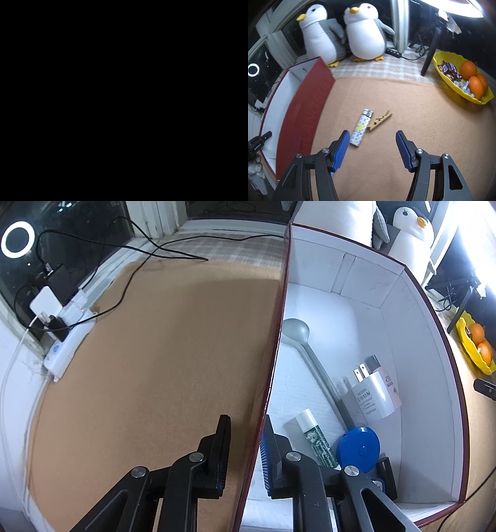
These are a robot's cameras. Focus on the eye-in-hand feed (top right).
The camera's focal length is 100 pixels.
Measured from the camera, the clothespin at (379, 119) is 19.6 cm away.
